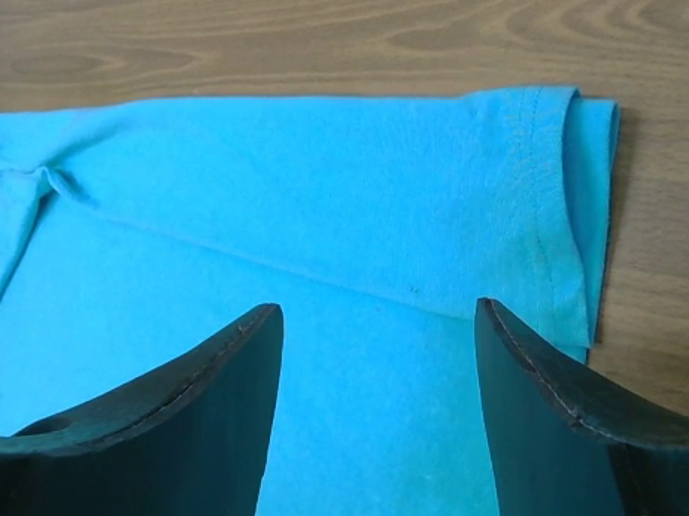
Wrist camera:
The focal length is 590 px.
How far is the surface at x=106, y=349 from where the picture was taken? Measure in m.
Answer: 0.395 metres
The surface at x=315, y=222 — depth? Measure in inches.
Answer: 11.0 inches
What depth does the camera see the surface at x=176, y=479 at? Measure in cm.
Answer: 8.3 centimetres
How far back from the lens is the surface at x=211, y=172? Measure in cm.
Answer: 33.0 centimetres
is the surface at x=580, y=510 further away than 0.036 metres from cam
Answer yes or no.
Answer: yes
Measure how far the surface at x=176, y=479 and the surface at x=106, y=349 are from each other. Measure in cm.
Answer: 33.9 centimetres
